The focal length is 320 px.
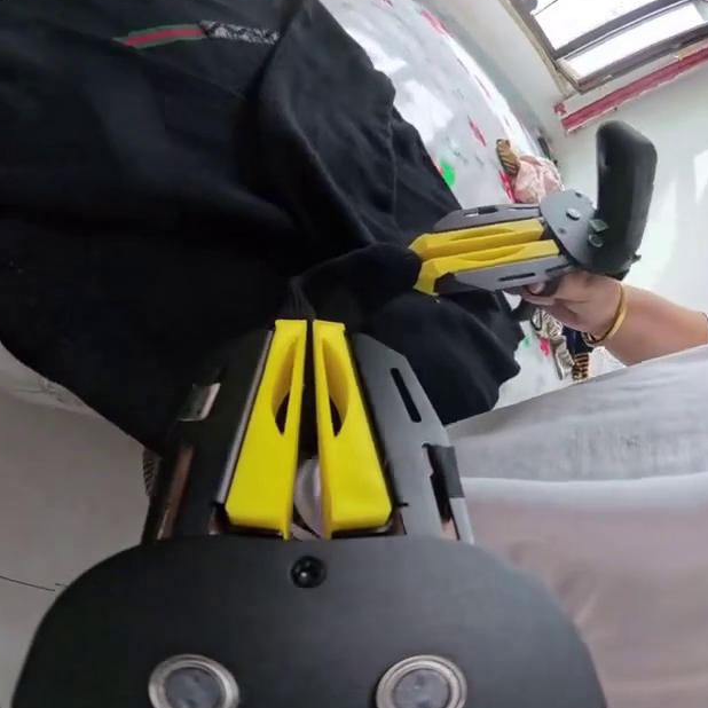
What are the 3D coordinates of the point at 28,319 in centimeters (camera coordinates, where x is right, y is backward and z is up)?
(-15.4, -10.2, 1.2)

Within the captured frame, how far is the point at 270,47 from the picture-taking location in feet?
0.795

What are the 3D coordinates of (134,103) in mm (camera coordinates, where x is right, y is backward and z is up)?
(-145, -142, 168)

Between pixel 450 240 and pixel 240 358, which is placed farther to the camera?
pixel 450 240

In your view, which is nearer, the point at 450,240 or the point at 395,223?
the point at 450,240

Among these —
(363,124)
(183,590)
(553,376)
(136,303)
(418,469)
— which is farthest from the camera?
(553,376)

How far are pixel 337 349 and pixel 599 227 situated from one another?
0.213 metres

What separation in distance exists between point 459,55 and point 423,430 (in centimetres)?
160.0

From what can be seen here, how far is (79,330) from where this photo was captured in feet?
0.404

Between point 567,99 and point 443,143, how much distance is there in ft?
6.461

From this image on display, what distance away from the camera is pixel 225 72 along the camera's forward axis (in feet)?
0.654

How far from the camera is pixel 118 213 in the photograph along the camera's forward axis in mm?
134

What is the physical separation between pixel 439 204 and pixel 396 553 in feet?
1.331

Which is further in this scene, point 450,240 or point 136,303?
point 450,240

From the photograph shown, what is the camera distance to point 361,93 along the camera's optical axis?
31.6 cm

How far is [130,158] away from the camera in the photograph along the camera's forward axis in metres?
0.135

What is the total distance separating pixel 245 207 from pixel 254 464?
0.171m

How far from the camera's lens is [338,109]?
0.925 feet

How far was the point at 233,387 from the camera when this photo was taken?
0.087 meters

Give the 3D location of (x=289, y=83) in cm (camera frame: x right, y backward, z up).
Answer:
(-5.6, -23.6, 25.8)

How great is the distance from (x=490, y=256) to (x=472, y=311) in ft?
0.640

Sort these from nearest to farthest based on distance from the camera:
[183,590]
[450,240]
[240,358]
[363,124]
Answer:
[183,590], [240,358], [450,240], [363,124]

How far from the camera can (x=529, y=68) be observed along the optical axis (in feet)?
4.251
